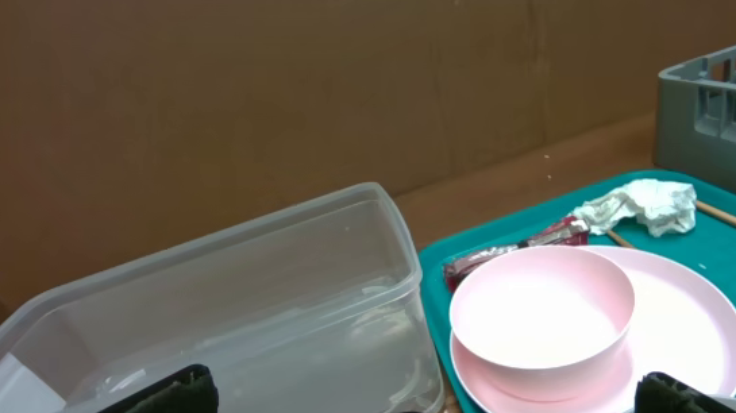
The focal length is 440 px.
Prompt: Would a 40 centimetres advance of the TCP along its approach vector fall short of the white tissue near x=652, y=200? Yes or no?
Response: no

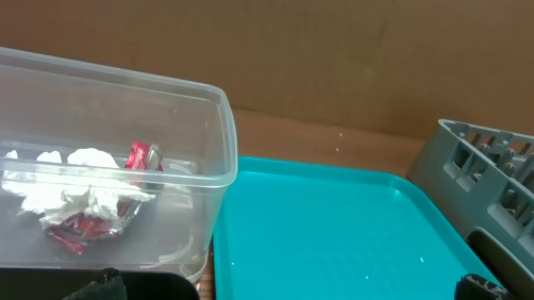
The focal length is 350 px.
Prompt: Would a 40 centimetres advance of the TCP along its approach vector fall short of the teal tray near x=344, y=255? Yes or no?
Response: no

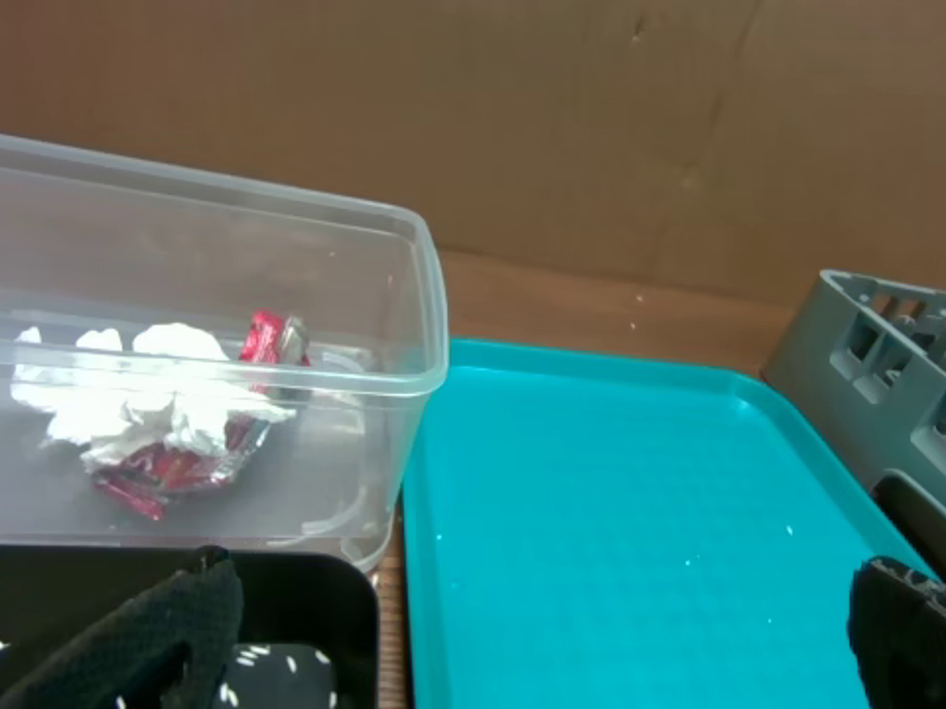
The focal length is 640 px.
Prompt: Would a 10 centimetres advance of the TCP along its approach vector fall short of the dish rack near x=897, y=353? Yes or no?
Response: yes

